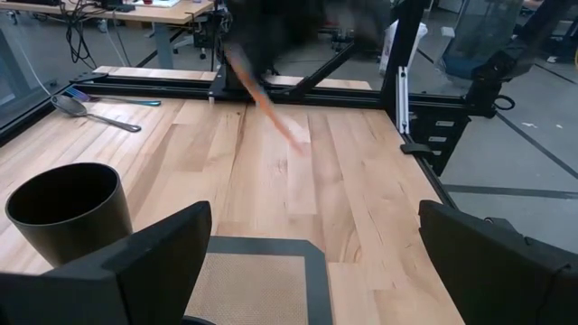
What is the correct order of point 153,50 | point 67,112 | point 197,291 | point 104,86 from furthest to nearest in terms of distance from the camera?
point 153,50 > point 104,86 > point 67,112 > point 197,291

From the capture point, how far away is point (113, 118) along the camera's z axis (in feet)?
1.958

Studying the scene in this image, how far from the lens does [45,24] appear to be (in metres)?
3.875

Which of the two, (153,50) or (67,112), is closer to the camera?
(67,112)

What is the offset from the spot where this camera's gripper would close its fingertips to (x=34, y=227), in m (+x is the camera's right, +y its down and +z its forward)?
(-0.194, 0.026, 0.098)

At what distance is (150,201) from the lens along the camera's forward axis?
16.46 inches

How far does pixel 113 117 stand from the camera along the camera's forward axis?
1.958ft

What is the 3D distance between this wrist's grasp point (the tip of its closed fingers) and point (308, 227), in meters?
0.299

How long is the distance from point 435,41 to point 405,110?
3.693 m

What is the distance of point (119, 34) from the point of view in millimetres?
3363

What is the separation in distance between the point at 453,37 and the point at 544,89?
172.9cm

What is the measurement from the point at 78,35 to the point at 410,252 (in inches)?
85.90

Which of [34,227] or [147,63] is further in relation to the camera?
[147,63]

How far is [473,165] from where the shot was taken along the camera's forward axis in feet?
7.061

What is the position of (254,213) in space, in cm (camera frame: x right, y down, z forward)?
(-5.3, 6.8, 41.5)

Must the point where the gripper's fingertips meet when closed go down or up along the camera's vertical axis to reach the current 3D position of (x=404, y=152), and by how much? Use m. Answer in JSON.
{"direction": "up", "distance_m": 0.045}

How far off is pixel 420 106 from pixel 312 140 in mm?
325

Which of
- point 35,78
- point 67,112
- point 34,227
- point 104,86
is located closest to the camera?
point 34,227

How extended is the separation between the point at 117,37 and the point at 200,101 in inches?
128.88

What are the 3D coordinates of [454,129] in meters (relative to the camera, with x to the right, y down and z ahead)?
(0.421, -0.093, 0.750)

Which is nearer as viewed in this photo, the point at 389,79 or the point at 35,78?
the point at 389,79

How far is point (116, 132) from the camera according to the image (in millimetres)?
558

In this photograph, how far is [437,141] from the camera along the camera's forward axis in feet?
2.516

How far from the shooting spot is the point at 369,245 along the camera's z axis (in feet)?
1.261

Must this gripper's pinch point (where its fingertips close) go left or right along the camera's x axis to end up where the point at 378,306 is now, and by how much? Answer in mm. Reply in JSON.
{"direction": "right", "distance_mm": 85}

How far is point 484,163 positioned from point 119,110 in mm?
2408

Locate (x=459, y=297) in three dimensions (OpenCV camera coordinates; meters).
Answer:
(0.050, 0.039, 0.086)
